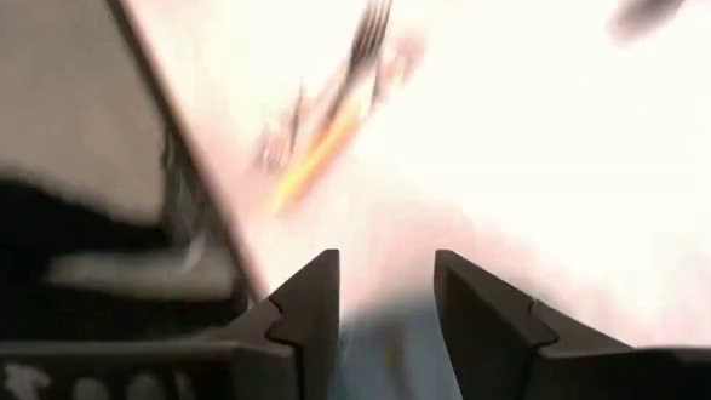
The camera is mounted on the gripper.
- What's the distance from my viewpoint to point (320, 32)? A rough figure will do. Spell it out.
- thirty-eight centimetres
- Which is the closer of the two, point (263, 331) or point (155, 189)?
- point (263, 331)
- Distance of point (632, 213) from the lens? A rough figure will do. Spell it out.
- thirty centimetres
